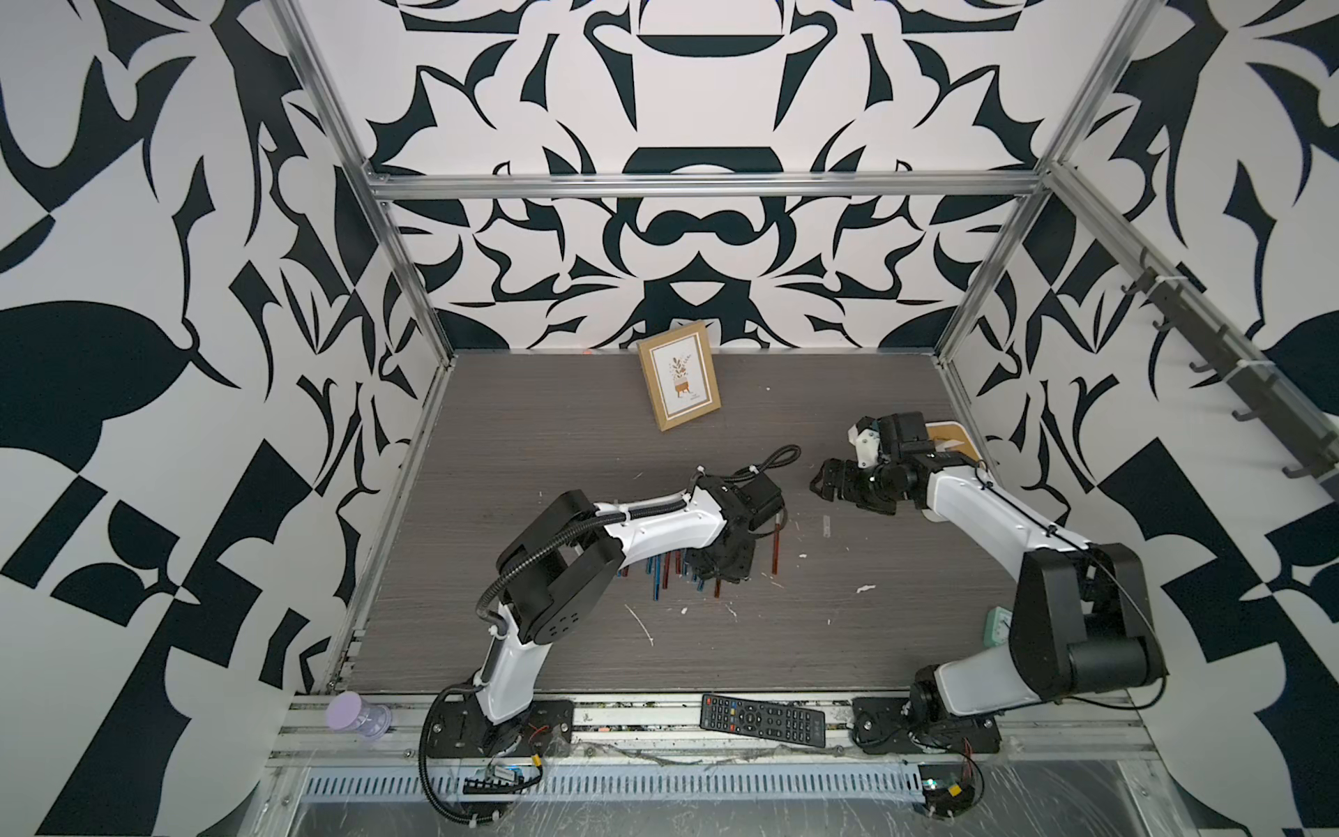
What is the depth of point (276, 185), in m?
0.745
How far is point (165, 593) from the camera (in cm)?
58.4
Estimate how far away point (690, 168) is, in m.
0.936
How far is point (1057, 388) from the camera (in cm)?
92.6
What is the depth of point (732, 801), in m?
0.707
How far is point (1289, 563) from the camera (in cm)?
58.1
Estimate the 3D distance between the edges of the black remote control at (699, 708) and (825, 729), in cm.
17.9
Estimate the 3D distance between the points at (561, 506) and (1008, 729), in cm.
73.7
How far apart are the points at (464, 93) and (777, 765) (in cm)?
110.5
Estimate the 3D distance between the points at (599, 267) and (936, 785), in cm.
103.3
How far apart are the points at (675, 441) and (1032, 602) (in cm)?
71.7
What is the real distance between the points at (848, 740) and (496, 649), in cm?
52.6
